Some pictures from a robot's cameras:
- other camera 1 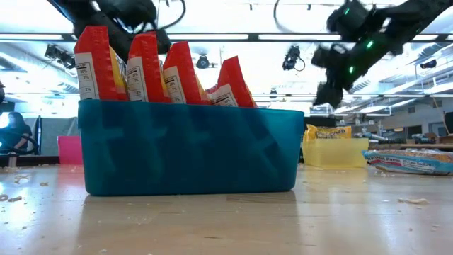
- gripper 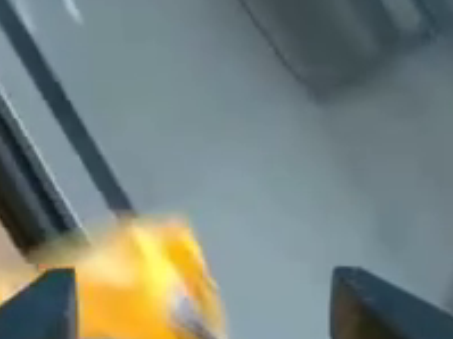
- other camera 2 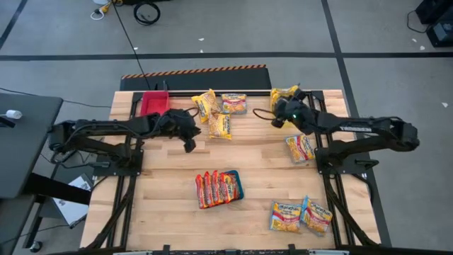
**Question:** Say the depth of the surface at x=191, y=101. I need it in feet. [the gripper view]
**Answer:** 6.7 ft

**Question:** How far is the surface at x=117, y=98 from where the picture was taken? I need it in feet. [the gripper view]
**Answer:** 5.9 ft

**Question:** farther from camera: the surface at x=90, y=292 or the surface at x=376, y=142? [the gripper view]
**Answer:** the surface at x=376, y=142

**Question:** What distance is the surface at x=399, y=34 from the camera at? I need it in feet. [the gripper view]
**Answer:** 8.6 ft

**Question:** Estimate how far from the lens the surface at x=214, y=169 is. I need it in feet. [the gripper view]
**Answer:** 6.5 ft

